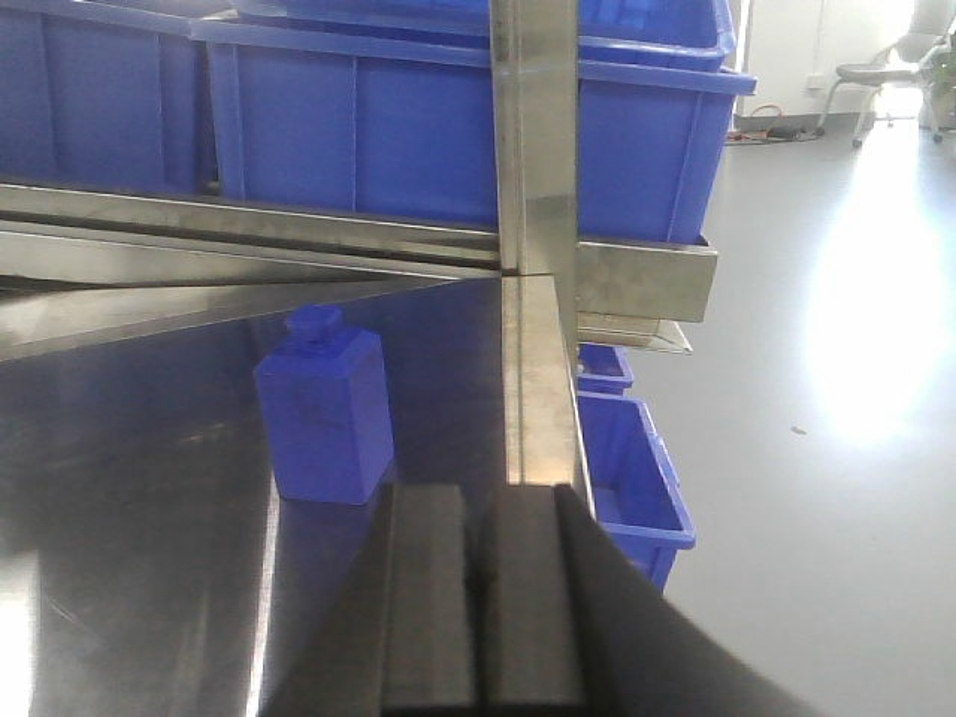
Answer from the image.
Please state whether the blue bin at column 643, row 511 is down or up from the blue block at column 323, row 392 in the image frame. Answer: Down.
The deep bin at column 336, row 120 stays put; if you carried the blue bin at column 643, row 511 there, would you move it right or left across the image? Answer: Left.
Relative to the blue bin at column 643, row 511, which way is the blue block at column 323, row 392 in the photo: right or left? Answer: Left.
